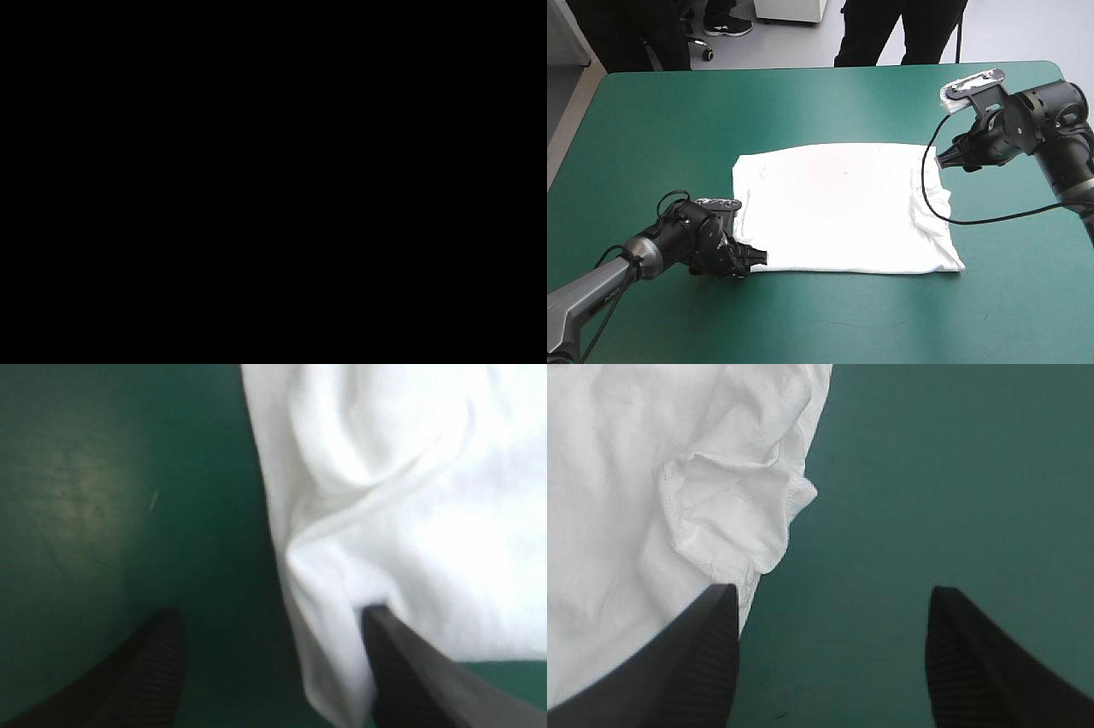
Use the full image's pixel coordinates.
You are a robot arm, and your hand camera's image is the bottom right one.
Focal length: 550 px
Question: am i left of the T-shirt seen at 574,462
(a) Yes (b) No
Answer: (b) No

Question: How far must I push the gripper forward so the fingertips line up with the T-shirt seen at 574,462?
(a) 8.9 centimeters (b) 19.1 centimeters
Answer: (b) 19.1 centimeters

